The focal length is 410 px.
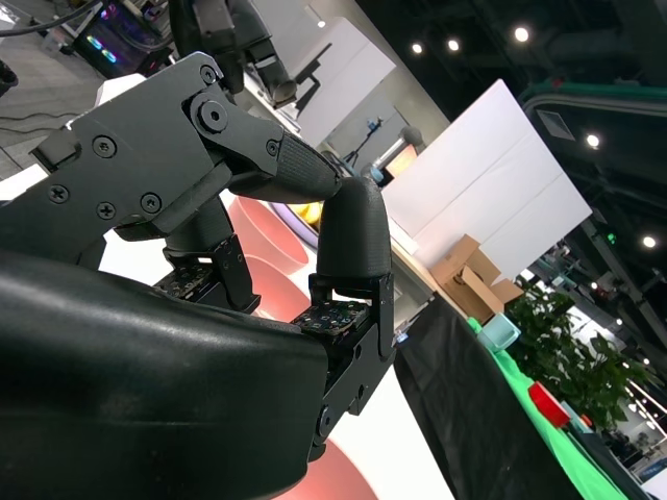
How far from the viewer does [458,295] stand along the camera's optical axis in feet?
6.756

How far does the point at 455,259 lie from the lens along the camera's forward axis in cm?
211.8

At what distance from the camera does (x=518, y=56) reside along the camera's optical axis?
3.866 m

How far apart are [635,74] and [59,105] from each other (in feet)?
12.177

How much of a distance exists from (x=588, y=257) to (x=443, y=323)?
14.514 feet

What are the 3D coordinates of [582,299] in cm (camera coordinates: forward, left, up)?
(478.6, -288.3, -54.7)

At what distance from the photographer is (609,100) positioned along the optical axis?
2.938 m

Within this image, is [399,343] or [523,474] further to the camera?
[399,343]

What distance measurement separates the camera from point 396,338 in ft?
3.803

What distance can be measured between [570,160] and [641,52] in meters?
1.892

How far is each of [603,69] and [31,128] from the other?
3.755m

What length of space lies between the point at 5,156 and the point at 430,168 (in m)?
1.760

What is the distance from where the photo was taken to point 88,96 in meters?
2.314

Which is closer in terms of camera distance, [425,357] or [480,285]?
[425,357]

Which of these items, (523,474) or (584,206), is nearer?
(523,474)

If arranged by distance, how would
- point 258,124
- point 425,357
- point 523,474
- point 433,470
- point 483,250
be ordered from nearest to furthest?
1. point 258,124
2. point 433,470
3. point 523,474
4. point 425,357
5. point 483,250

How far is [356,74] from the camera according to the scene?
282.4cm

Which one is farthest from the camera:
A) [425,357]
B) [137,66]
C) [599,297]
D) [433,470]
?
[599,297]

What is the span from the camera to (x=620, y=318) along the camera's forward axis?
477.8cm

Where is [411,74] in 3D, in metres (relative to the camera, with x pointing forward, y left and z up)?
(4.459, -0.813, 1.945)

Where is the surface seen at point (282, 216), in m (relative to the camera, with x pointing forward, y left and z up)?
(0.769, 0.100, 0.069)

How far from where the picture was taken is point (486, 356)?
966mm

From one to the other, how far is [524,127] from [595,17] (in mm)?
1693
